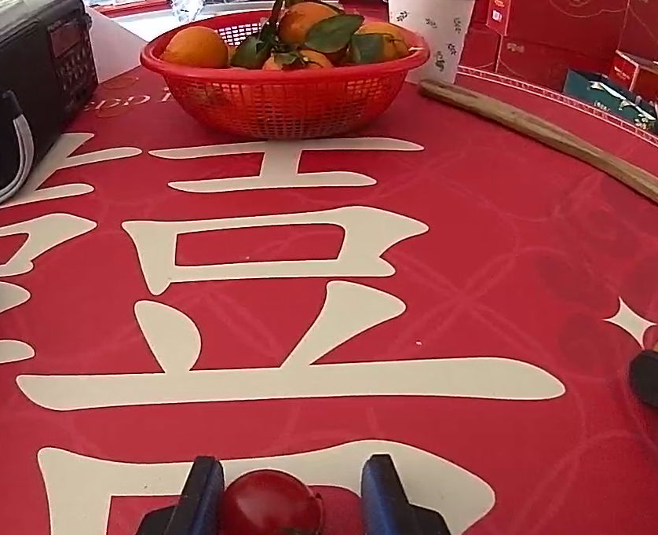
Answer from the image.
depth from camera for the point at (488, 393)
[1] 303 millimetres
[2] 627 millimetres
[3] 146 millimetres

[3] 146 millimetres

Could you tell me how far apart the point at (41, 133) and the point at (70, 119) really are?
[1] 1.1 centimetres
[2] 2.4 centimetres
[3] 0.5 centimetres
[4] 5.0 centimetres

[4] 5.0 centimetres

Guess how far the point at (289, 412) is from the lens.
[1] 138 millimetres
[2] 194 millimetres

[1] 138 millimetres

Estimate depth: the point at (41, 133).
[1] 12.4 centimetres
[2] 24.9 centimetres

[2] 24.9 centimetres

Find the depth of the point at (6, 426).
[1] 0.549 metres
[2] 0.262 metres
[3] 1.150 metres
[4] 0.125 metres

[4] 0.125 metres

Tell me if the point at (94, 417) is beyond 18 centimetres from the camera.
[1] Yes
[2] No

[2] No

